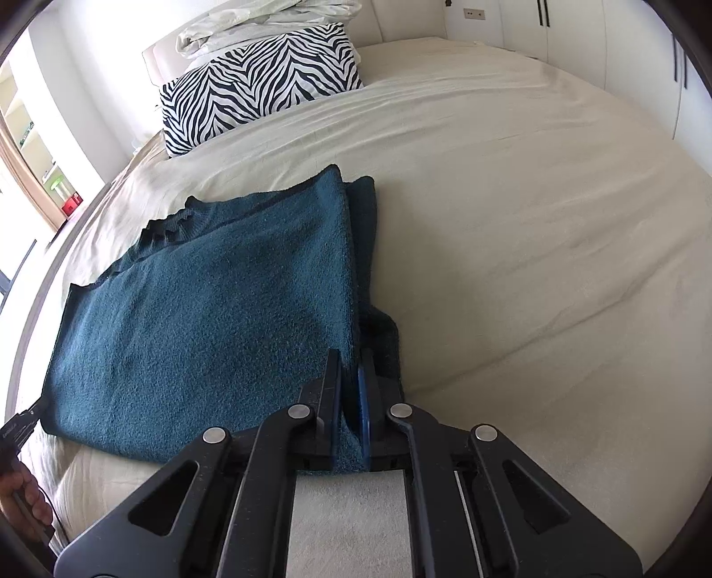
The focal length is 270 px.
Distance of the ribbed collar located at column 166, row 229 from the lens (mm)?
About 322 mm from the camera.

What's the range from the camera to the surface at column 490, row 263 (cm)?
Its depth is about 19 cm.

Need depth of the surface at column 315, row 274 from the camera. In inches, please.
Roughly 7 in.

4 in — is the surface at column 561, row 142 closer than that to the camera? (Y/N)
N.

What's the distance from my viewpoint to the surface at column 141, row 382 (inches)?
6 in from the camera.

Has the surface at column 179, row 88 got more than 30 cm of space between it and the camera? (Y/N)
Y.

